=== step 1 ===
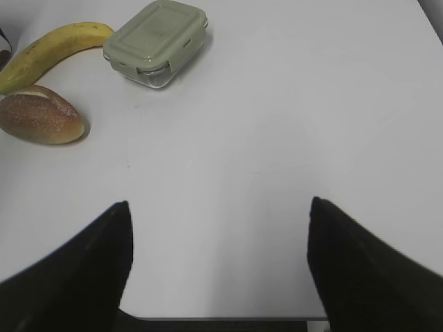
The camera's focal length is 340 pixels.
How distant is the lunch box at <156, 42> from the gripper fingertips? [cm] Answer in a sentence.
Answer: The gap from the gripper tips to the lunch box at <156, 42> is around 38.3cm.
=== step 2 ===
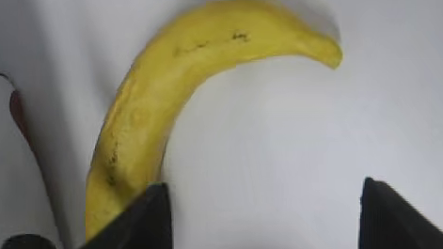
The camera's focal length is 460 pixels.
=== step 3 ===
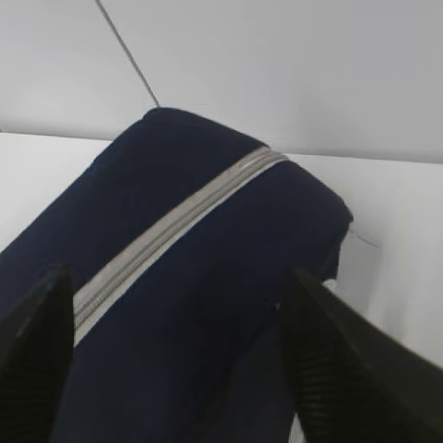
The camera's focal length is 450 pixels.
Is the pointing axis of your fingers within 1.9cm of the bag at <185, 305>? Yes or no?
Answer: no
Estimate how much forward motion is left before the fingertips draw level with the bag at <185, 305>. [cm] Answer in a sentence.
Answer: To be level with the bag at <185, 305>, the gripper must still advance 4.1cm.
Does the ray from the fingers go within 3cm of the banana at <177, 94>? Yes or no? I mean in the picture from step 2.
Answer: no
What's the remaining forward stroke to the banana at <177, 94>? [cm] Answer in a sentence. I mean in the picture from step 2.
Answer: Along the gripper's pointing direction, the banana at <177, 94> lies ahead of the fingertips by 11.5cm.
